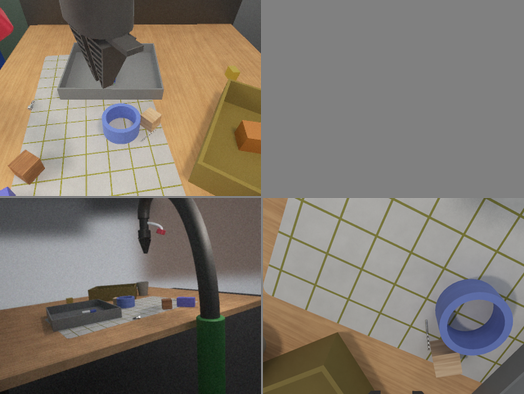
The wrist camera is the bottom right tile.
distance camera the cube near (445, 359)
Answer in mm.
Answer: Around 382 mm
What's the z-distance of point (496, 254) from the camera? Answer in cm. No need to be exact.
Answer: Around 36 cm
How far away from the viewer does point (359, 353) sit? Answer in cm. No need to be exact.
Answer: Around 43 cm
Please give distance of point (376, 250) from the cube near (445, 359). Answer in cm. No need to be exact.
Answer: Around 19 cm
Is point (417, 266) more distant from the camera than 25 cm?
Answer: Yes
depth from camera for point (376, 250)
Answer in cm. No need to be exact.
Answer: Around 36 cm
